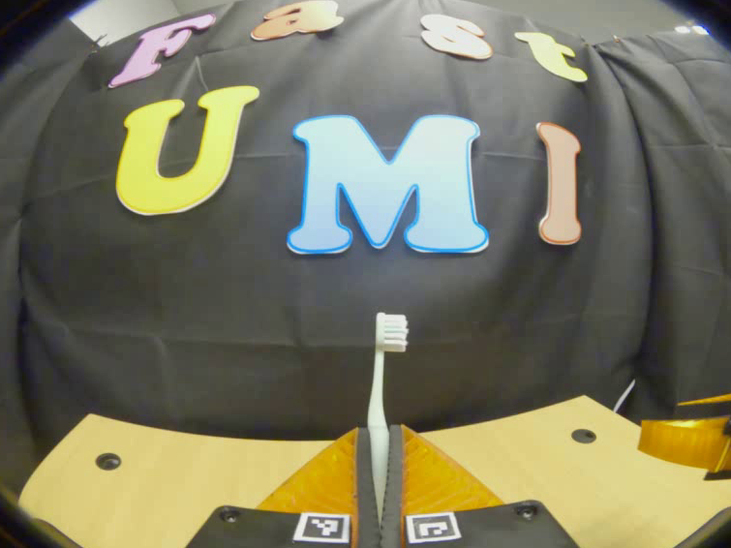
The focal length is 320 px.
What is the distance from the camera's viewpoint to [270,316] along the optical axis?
62.0cm

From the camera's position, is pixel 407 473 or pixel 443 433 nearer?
pixel 407 473

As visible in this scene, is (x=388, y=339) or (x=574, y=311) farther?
(x=574, y=311)

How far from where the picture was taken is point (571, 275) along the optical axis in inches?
26.94

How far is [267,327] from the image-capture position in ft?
2.039

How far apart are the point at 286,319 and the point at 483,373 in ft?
1.609

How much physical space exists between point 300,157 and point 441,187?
0.310 meters

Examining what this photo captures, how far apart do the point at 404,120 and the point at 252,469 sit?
854 millimetres

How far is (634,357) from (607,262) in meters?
0.450

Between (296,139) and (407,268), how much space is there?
39.5 centimetres

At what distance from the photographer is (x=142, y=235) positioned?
1.828 ft

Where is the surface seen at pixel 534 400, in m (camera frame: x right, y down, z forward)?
(0.482, 0.403, 0.717)

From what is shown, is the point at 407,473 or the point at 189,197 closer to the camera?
the point at 407,473

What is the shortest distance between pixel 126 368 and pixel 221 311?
0.342 metres

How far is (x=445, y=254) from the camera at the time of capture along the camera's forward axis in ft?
2.131

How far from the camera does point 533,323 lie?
0.685m

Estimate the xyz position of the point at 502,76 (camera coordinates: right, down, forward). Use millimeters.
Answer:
(368, -635, 628)

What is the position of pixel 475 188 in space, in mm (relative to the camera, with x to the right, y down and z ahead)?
(245, -222, 641)

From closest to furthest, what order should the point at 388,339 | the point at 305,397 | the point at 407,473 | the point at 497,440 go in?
1. the point at 407,473
2. the point at 388,339
3. the point at 497,440
4. the point at 305,397

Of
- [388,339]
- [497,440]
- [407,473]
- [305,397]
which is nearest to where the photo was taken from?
[407,473]

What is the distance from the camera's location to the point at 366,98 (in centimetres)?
60.6

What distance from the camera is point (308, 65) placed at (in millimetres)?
580

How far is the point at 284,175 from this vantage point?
1.967 ft
